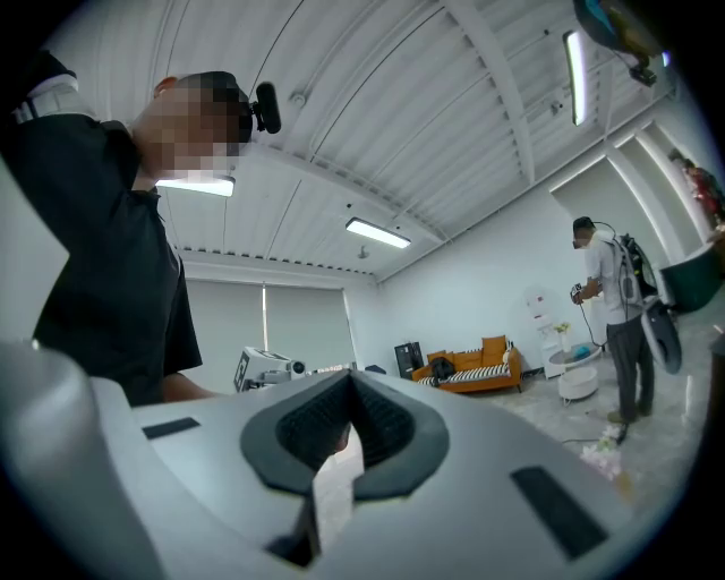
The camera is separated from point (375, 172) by 1731 mm.
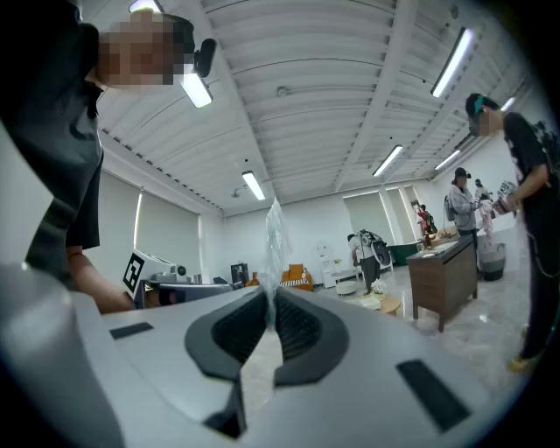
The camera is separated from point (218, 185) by 2986 mm.
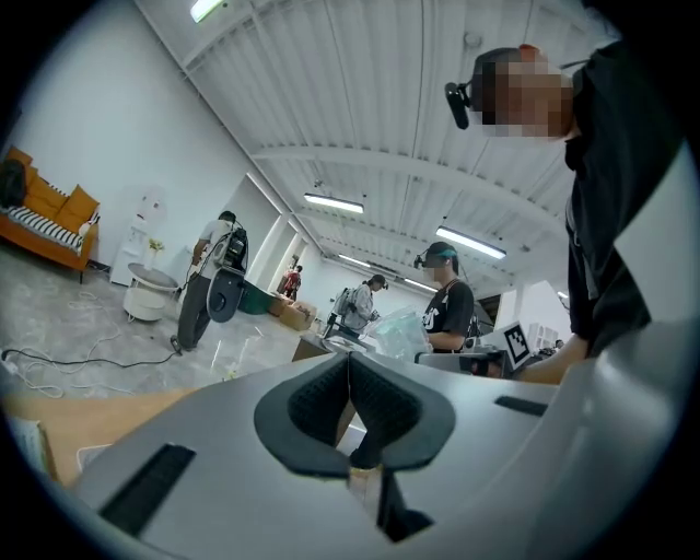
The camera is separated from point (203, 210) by 2112 mm.
